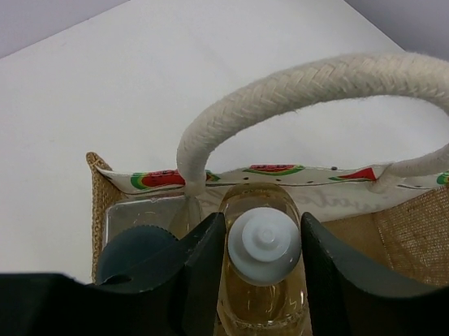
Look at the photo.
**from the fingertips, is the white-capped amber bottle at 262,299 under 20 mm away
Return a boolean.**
False

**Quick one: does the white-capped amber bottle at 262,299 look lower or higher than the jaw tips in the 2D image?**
Lower

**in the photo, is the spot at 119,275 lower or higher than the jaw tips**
Lower

